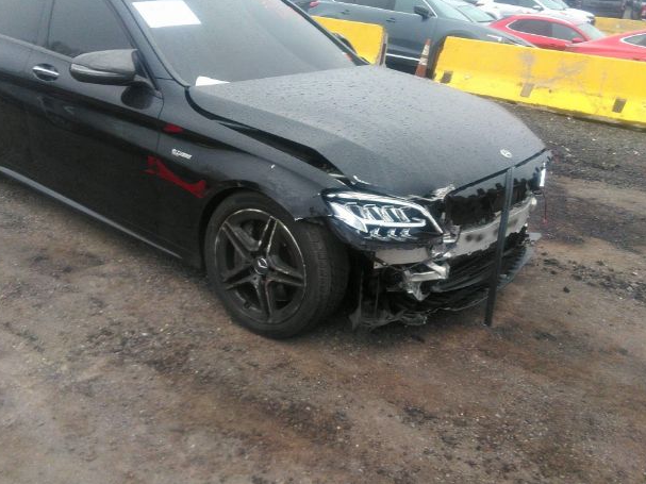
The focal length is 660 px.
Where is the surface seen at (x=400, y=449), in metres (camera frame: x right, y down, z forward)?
(0.32, 0.84, 2.71)

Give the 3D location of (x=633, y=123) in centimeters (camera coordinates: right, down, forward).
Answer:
(368, -140, 777)

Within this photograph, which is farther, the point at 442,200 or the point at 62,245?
the point at 62,245

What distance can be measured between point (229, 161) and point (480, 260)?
53.5 inches

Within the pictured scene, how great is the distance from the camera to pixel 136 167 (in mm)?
3695

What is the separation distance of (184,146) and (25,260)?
1.50 m

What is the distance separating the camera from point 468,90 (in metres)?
9.01

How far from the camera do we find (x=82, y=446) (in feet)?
8.78

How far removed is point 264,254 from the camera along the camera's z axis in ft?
10.8

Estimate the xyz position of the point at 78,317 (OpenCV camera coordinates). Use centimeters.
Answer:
(-130, 40, 356)

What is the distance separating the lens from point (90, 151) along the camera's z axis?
12.9 feet

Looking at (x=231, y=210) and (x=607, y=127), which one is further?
(x=607, y=127)

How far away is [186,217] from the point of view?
11.6ft

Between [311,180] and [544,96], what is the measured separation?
6.40m

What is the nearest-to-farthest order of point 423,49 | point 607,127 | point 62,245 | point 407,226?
point 407,226
point 62,245
point 607,127
point 423,49

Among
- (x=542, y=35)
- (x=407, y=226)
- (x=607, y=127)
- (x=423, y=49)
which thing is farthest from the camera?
(x=542, y=35)

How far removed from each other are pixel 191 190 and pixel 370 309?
1120 millimetres

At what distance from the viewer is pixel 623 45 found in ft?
33.1

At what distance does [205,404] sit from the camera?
293 cm

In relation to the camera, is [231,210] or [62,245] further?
[62,245]

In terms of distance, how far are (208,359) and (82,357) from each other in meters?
0.60

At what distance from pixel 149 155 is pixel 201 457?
5.57ft

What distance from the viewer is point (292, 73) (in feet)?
12.9
